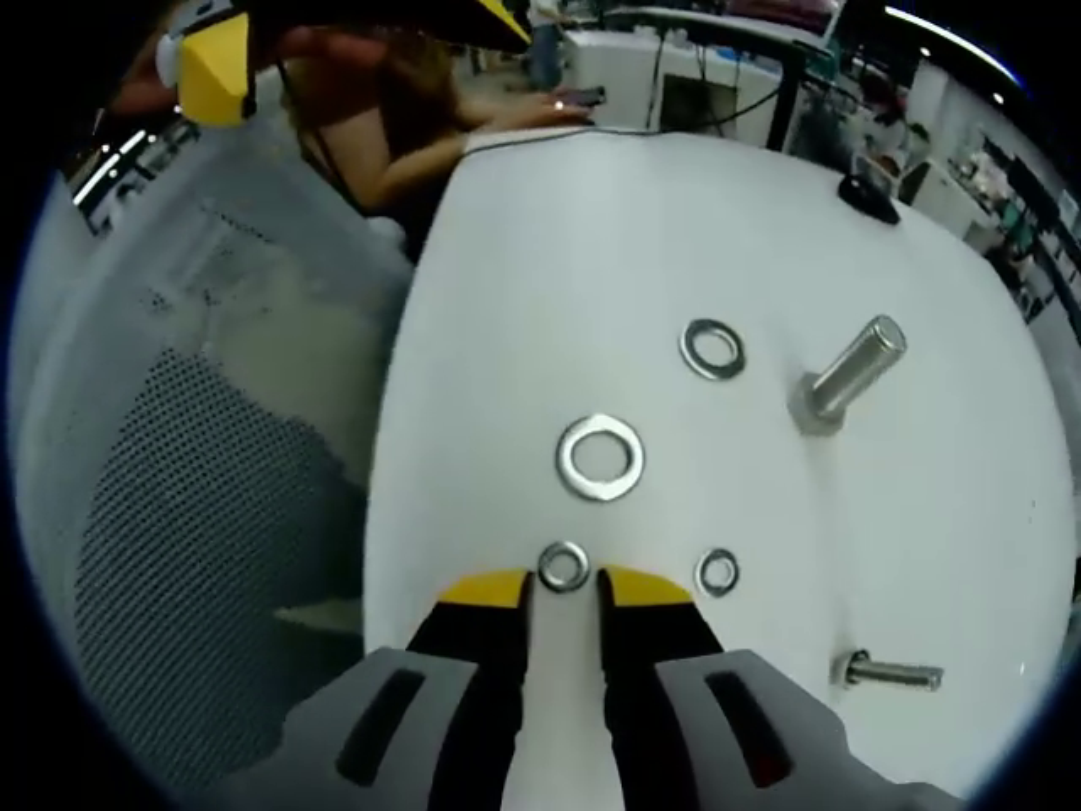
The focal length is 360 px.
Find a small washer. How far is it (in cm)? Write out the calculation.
Location: (563, 566)
Edges: (537, 567), (590, 567)
Size in pixels = 590 - 537 = 53 px
Physical size ~ 2.0 cm
Distance from the camera = focal length * physical size / size in pixels = 360 * 2.0 / 53 = 13.6 cm
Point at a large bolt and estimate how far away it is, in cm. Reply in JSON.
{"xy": [845, 375], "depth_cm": 11.3}
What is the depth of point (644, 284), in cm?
18.6
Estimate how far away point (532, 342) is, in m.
0.17
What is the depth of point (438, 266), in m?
0.20
